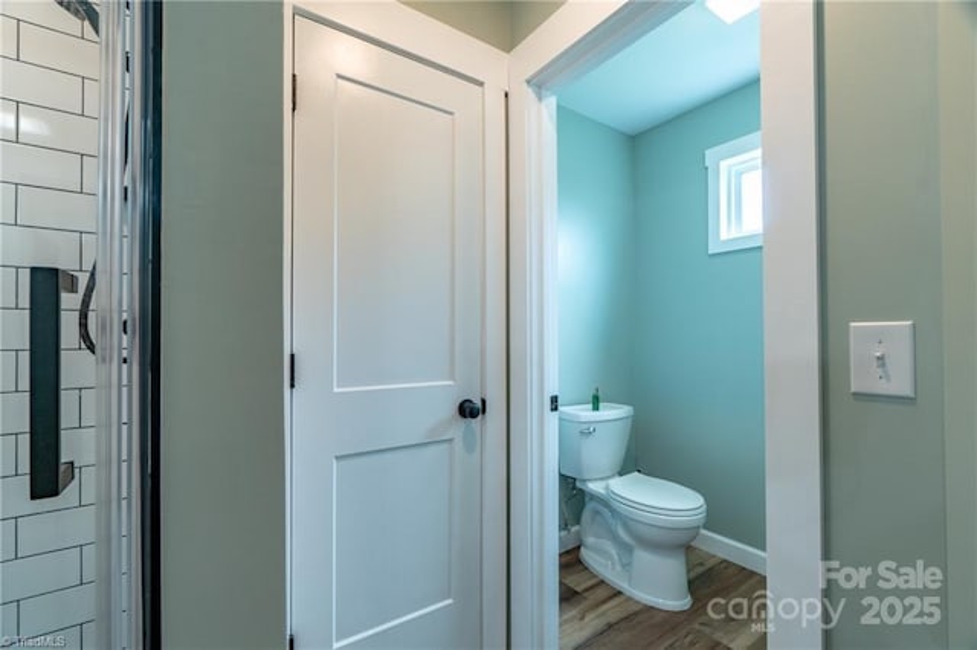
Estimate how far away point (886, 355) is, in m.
0.674
